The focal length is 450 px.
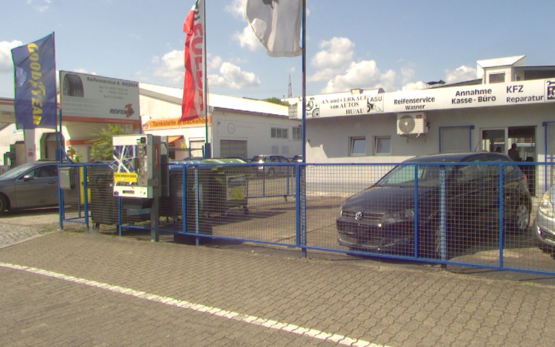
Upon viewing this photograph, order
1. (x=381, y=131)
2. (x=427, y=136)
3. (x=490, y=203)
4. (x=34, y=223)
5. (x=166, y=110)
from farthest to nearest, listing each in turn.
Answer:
(x=166, y=110)
(x=381, y=131)
(x=427, y=136)
(x=34, y=223)
(x=490, y=203)

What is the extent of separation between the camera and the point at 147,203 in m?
7.97

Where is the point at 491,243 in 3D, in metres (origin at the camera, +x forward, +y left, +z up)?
(7.00, -3.42, -1.08)

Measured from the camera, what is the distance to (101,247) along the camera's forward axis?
756cm

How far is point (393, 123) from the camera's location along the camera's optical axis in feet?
49.9

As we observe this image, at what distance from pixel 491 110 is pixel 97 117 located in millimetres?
10873

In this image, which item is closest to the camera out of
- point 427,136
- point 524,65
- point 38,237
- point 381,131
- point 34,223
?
point 38,237

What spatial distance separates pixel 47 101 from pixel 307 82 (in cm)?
1470

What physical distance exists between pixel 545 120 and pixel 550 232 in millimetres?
8599

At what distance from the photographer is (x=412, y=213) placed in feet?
19.8

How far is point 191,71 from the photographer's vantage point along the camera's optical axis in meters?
12.6

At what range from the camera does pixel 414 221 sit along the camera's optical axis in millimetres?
5825

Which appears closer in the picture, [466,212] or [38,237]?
[466,212]

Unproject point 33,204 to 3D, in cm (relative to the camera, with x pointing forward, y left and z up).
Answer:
(1325, 668, -82)

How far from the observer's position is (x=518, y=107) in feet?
42.1

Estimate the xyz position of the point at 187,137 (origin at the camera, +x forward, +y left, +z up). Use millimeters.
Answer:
(32012, 6088, 2400)

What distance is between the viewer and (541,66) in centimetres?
6720

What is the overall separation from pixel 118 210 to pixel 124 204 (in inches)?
13.5

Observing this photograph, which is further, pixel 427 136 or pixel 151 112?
pixel 151 112

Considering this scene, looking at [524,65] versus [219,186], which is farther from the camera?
[524,65]

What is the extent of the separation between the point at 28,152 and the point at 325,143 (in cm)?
2119

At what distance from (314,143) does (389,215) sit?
11624mm

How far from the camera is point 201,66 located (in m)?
12.9
